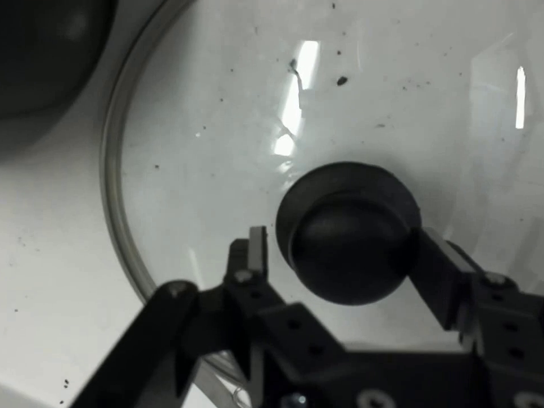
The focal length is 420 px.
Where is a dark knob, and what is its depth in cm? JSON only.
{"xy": [348, 277], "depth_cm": 15.6}
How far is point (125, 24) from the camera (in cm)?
19.8
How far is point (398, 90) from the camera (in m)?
0.187
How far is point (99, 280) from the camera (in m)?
0.252
